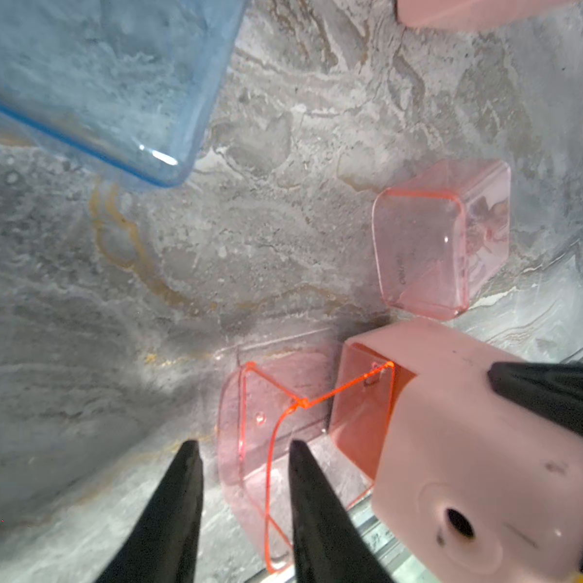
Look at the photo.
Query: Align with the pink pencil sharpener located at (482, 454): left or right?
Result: right
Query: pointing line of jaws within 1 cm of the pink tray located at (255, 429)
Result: Nope.
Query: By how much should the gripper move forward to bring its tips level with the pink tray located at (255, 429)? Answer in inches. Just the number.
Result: 1.1
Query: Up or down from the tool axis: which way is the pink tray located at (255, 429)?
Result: down
